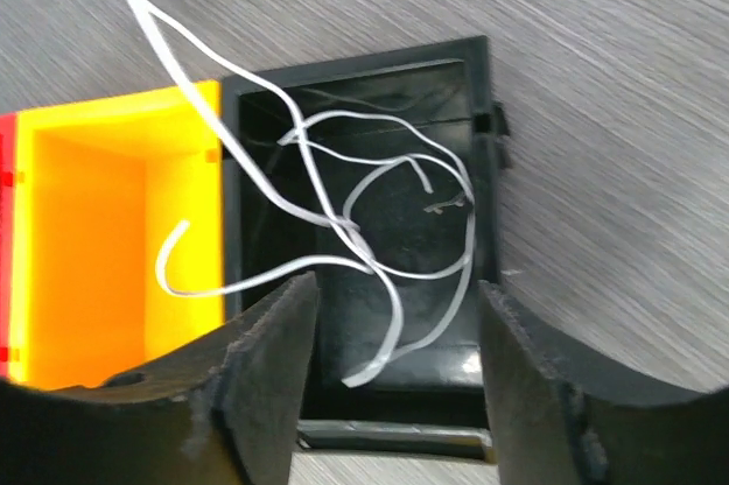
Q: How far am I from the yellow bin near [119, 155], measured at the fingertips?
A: 23.8 cm.
